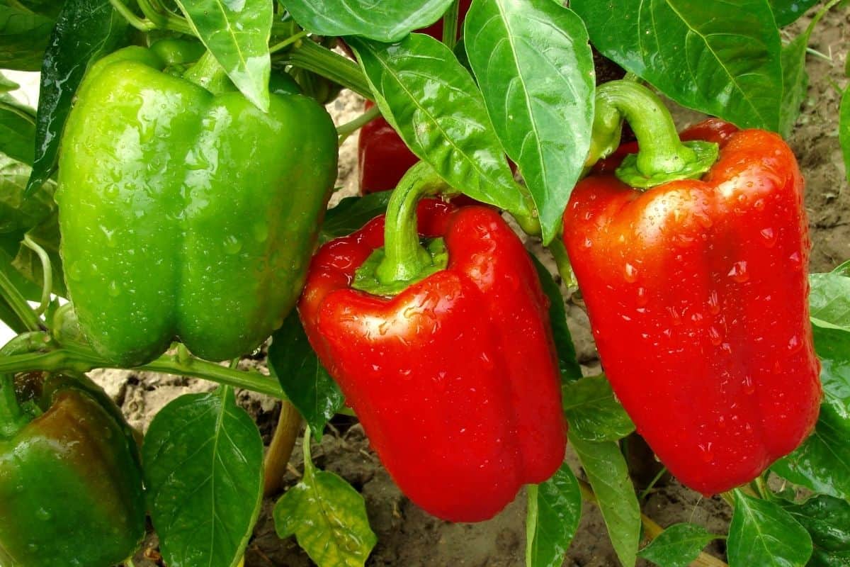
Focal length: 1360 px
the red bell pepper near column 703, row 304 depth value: 0.402 m.
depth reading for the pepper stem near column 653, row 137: 0.404 m.
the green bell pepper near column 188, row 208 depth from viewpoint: 0.396 m.
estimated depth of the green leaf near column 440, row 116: 0.387 m.
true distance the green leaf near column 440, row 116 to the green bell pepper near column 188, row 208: 0.078 m.
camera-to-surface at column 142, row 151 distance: 0.389 m.
